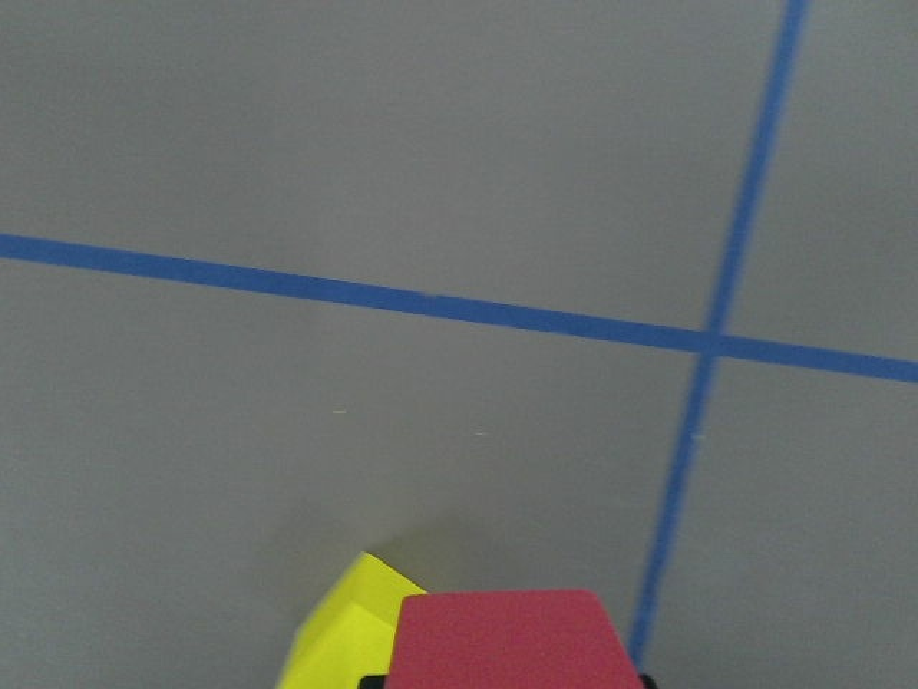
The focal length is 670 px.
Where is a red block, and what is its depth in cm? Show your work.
Position in the image: (502, 639)
Opposite edges: (396, 639), (617, 639)
Size in the image = 617 - 396 = 221 px
Physical size ≈ 4.7 cm
Distance from the camera = focal length × physical size / size in the image = 670 × 4.7 / 221 = 14.2 cm
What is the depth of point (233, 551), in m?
0.273
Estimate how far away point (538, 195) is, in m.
0.259
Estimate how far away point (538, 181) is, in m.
0.258
